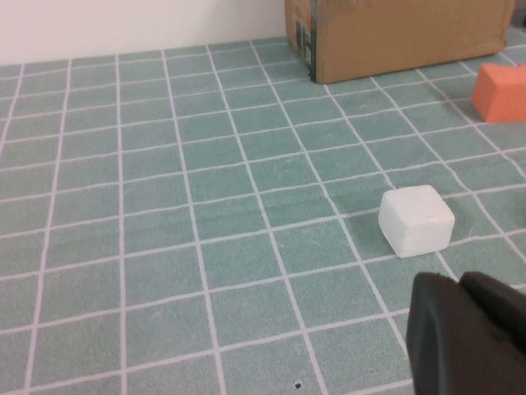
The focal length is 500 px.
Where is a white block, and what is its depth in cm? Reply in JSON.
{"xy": [417, 219], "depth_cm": 30.6}
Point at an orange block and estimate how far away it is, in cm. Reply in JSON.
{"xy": [500, 92], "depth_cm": 41.1}
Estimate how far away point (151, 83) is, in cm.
51.4
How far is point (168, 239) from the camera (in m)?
0.345
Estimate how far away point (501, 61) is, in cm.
50.7
